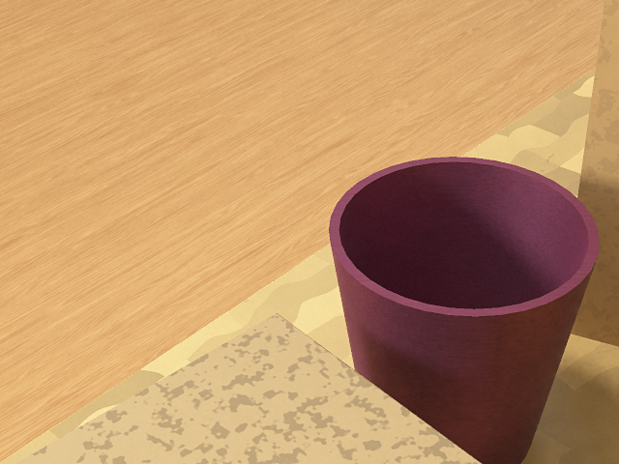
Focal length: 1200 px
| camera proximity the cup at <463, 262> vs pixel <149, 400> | Pixel <149, 400> |
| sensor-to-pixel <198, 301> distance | 62 inches |
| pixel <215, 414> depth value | 12 inches |
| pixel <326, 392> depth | 12 inches |
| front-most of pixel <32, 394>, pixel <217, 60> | Pixel <32, 394> |
